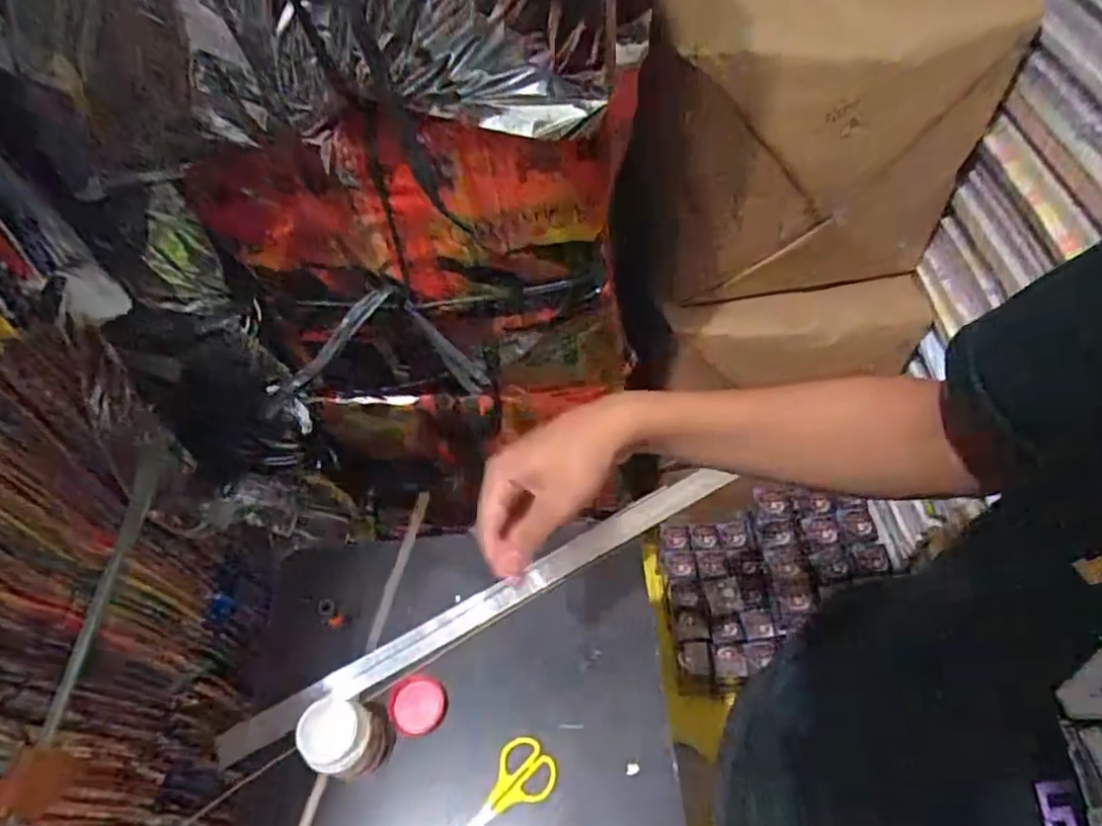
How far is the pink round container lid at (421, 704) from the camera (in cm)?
61.7
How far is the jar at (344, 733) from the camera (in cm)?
57.5
